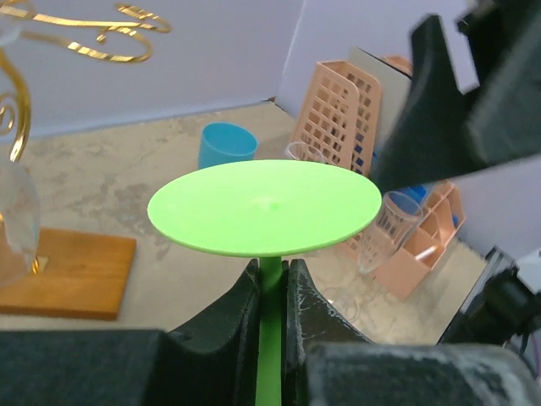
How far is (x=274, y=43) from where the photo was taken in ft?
3.21

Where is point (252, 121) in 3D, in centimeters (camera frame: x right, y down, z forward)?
(-4.4, -20.8, 94.1)

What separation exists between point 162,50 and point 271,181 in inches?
28.94

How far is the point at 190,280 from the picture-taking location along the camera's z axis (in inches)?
20.71

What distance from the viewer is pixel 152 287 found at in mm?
501

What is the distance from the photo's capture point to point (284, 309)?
11.7 centimetres

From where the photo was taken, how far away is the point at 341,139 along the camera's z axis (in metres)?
0.58

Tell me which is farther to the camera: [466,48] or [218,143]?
[466,48]

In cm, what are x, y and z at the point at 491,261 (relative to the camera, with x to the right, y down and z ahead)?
(48.9, 12.9, 76.2)

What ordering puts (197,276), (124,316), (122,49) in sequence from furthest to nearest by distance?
(122,49), (197,276), (124,316)

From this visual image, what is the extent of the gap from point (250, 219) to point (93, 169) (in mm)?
619

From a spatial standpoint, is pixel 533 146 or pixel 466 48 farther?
pixel 466 48

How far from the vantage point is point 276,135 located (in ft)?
3.01

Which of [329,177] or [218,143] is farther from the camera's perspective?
[218,143]

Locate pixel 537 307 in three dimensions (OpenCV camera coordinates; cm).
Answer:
(36.9, 14.4, 46.9)

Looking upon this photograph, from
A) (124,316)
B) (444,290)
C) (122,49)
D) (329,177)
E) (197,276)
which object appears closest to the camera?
(329,177)

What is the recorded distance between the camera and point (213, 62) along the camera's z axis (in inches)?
34.41

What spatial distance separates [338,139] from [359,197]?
0.48 metres

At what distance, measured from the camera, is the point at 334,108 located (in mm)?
565

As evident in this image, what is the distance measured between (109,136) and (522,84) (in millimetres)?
731

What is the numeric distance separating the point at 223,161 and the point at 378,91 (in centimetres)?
28.5

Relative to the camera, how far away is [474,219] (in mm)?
807

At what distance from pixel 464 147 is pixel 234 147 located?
399 millimetres
